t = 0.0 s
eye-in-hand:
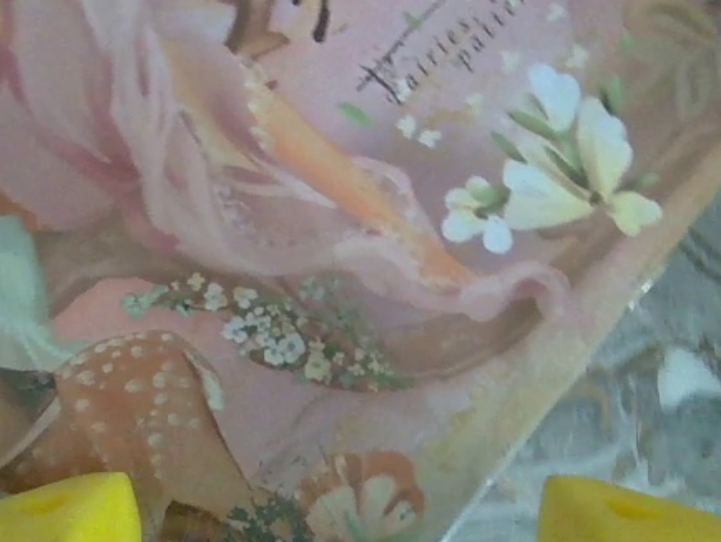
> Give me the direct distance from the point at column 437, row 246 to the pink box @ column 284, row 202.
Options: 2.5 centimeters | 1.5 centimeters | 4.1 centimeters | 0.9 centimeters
2.5 centimeters
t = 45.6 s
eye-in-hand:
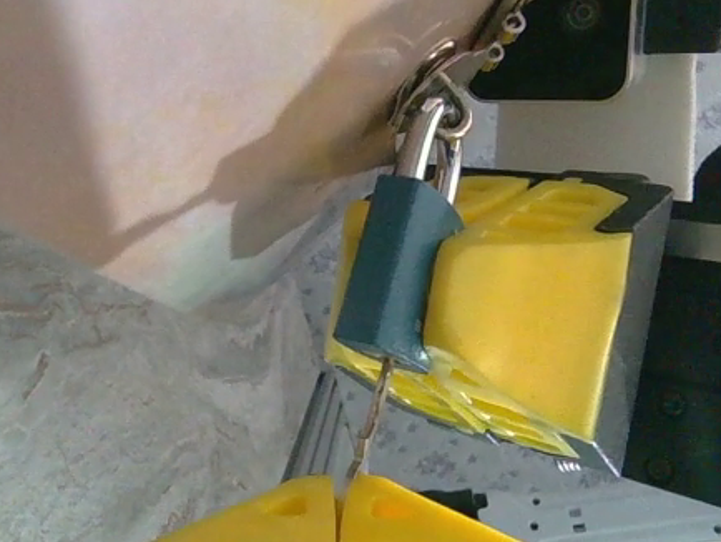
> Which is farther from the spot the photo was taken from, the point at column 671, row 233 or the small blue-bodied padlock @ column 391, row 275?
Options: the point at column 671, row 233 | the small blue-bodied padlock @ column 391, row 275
the point at column 671, row 233
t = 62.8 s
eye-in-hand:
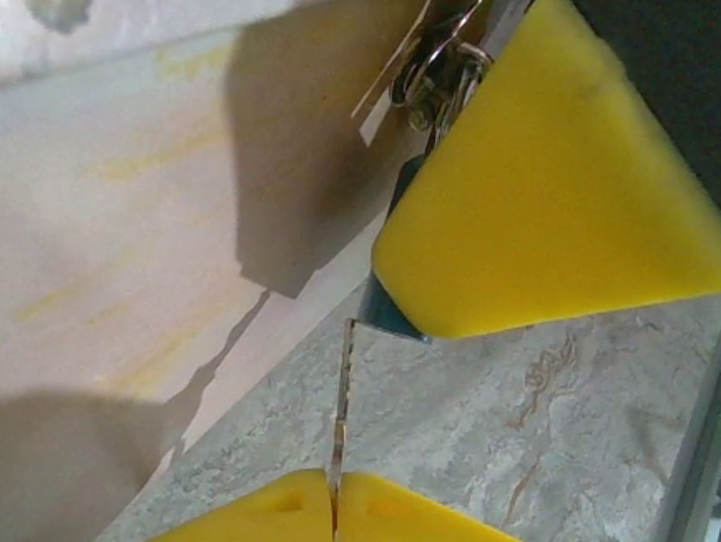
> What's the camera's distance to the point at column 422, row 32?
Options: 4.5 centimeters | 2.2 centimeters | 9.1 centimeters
9.1 centimeters
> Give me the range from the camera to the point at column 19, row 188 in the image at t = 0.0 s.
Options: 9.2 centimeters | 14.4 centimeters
9.2 centimeters
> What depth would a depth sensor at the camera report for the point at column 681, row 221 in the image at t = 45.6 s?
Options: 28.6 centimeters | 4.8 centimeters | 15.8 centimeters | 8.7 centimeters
15.8 centimeters
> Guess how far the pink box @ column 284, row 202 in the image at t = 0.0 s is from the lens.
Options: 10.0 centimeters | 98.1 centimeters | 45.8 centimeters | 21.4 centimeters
10.0 centimeters
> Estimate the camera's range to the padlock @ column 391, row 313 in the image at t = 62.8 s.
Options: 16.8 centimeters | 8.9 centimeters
8.9 centimeters
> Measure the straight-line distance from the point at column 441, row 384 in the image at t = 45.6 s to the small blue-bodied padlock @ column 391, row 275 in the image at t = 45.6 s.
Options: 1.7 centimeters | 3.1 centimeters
3.1 centimeters
